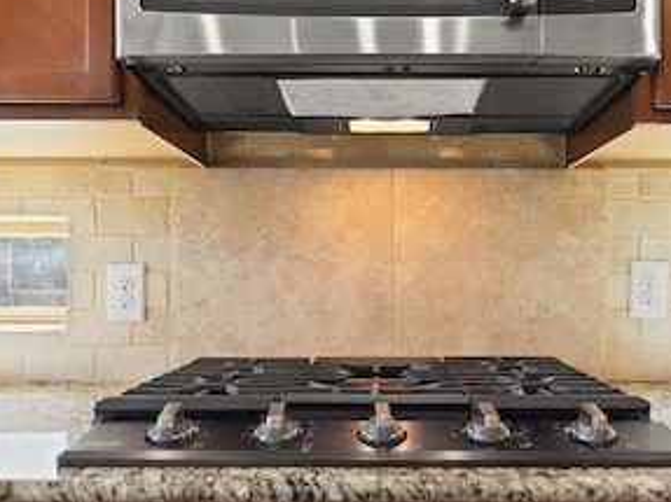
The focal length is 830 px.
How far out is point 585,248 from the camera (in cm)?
161

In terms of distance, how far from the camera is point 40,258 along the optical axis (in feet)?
5.68

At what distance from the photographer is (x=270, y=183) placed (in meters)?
1.64

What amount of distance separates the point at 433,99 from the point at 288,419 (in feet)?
1.95

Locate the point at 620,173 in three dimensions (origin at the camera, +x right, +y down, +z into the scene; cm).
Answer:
(56, -15, 161)

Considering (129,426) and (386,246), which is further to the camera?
(386,246)

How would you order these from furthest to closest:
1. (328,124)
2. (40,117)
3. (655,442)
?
(328,124)
(40,117)
(655,442)

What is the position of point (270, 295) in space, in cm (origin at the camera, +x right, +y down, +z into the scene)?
(-13, 9, 164)

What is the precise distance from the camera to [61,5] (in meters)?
1.23

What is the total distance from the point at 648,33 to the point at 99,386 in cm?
114

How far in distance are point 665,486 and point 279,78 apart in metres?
0.79

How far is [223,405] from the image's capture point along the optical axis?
114 cm

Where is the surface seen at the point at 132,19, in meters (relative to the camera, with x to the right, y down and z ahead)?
(-0.28, -0.32, 1.20)

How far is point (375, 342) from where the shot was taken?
1.63 m

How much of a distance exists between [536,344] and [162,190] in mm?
793

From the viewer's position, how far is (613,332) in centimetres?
160

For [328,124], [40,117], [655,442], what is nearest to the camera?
[655,442]

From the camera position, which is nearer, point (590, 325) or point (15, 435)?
point (15, 435)

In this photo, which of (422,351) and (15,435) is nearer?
(15,435)

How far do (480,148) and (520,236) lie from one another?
192 millimetres

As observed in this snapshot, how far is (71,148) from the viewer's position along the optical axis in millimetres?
1542

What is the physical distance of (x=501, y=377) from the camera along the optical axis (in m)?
1.34

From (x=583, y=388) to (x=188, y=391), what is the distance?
1.96 ft
